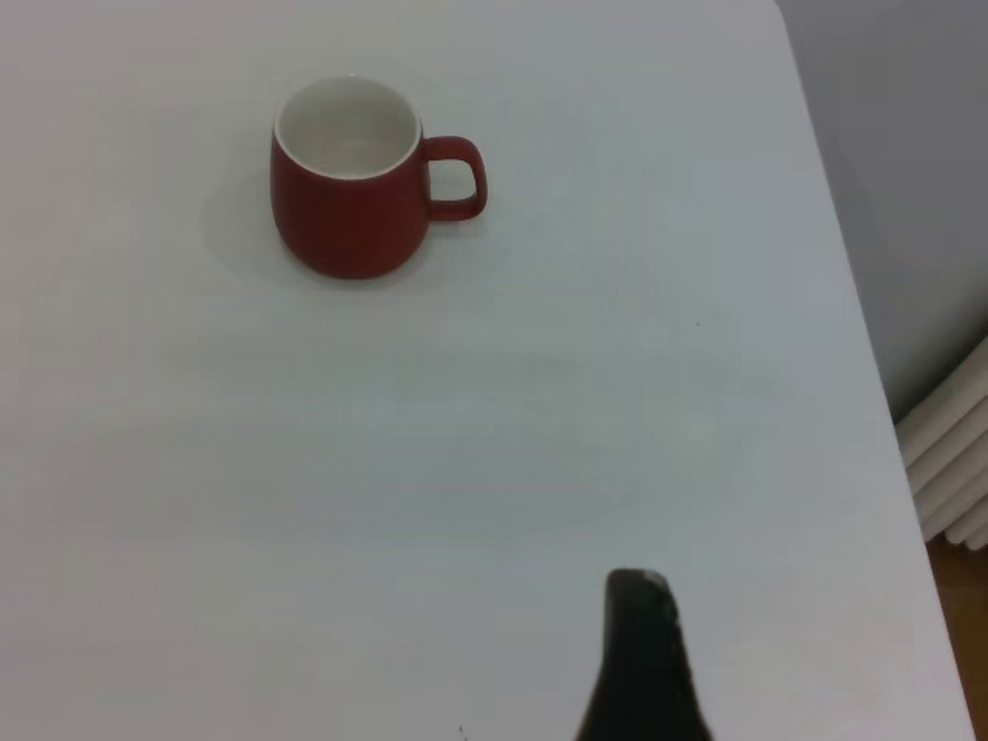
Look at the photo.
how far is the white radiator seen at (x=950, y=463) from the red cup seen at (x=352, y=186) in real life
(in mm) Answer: 905
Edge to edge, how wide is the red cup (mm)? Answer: 101
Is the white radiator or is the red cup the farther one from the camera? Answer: white radiator
